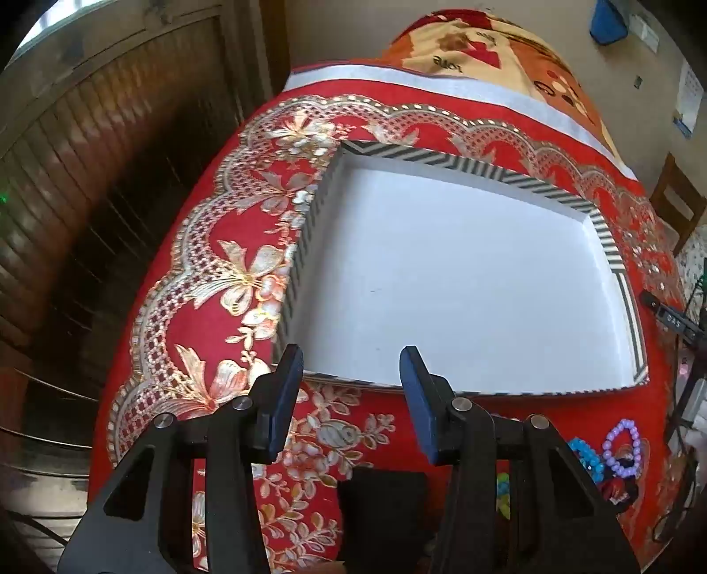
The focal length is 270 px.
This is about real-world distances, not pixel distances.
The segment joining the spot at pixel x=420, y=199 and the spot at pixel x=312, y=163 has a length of 5.0in.
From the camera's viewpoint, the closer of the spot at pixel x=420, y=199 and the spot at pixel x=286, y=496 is the spot at pixel x=286, y=496.
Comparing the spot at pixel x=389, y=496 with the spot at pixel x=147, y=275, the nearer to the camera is the spot at pixel x=389, y=496.
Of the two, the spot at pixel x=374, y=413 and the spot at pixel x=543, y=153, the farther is the spot at pixel x=543, y=153.
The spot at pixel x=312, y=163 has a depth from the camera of 11.2in.
